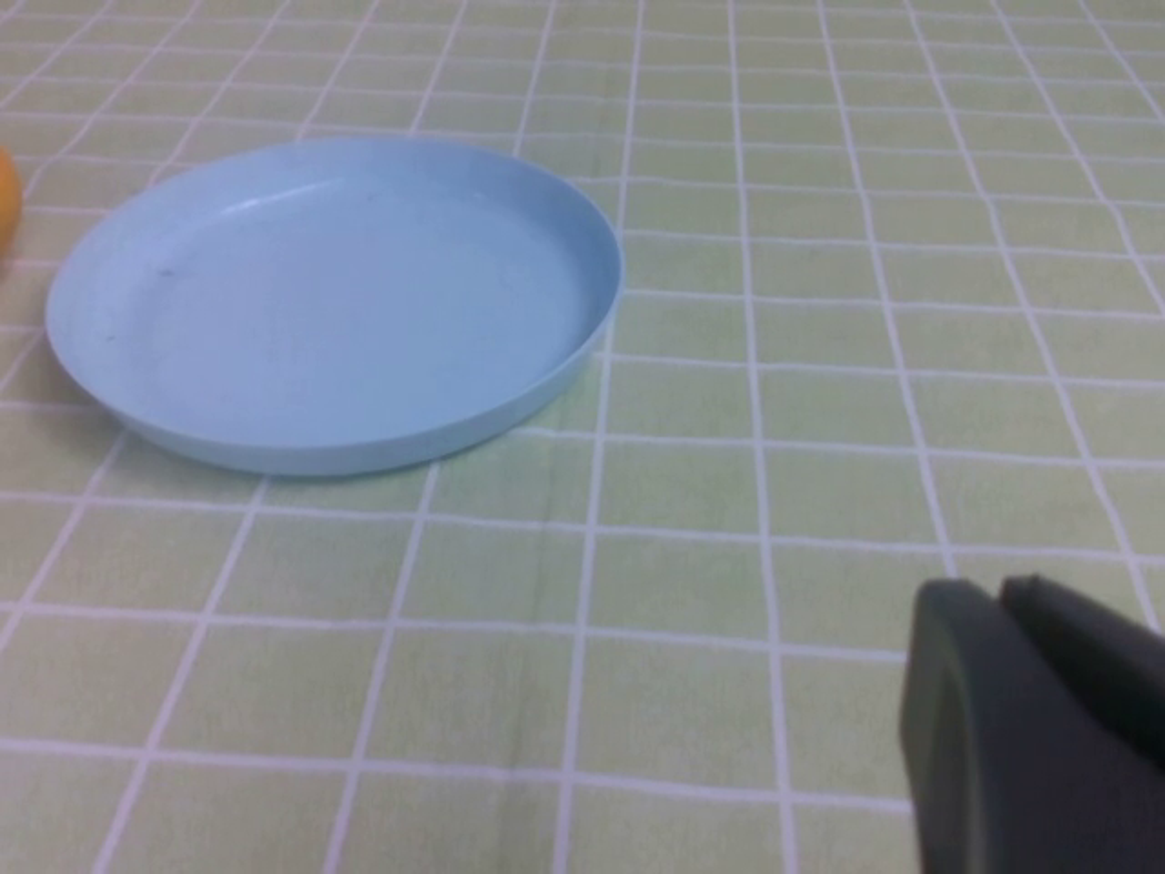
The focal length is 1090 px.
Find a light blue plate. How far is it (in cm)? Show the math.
Position in the image: (317, 308)
Edge pixels: (48, 306), (614, 306)
Apparent size = 614 - 48 = 566 px
Actual size: about 17.9 cm
Depth = focal length * actual size / apparent size = 1090 * 17.9 / 566 = 34.5 cm
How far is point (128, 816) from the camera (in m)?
0.24
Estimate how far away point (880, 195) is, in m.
0.44
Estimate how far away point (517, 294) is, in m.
0.38
